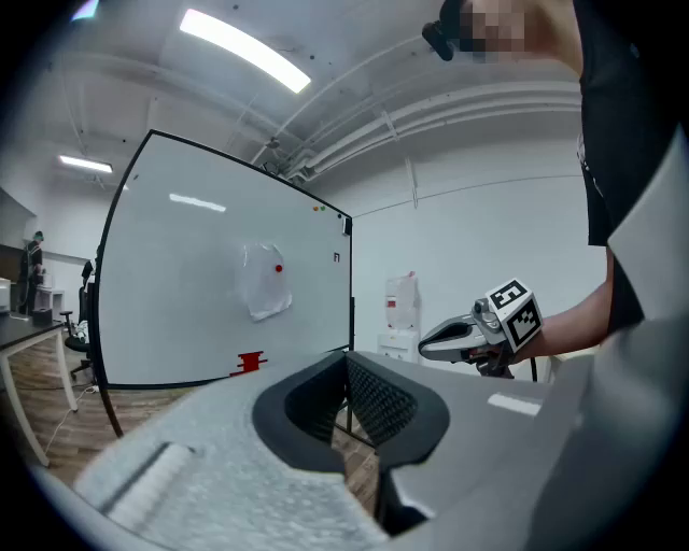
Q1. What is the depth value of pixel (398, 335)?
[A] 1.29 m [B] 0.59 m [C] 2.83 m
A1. [A]

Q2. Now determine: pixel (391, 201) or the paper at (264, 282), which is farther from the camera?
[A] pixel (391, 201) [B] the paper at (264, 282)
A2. [A]

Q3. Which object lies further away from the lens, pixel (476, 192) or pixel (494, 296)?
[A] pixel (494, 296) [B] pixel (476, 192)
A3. [B]

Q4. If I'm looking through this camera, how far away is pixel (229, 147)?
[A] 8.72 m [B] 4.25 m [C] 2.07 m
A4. [C]

